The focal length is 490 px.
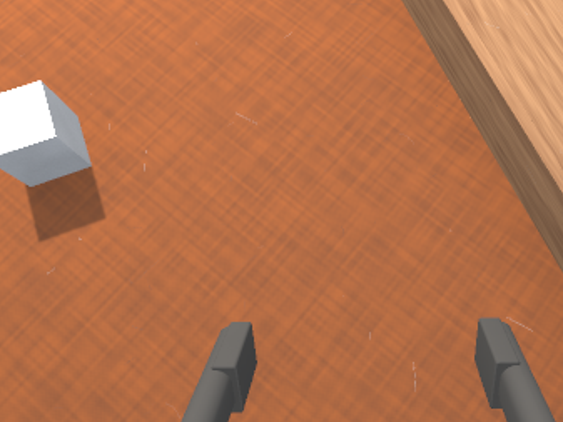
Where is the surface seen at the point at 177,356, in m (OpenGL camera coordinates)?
(-0.046, -0.067, -0.231)

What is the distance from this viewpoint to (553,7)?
0.26m

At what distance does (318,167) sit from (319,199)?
0.02 metres

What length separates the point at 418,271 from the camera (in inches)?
8.94

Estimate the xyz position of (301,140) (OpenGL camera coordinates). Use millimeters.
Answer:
(12, 36, -260)

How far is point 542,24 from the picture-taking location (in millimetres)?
261

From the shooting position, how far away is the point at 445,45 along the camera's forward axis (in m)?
0.25

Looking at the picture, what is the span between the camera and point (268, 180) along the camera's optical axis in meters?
0.25

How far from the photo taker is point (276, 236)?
244 mm

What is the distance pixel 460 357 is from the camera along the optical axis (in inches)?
8.28

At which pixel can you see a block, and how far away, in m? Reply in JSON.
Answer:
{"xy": [30, 134], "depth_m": 0.244}

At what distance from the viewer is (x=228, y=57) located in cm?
28.3
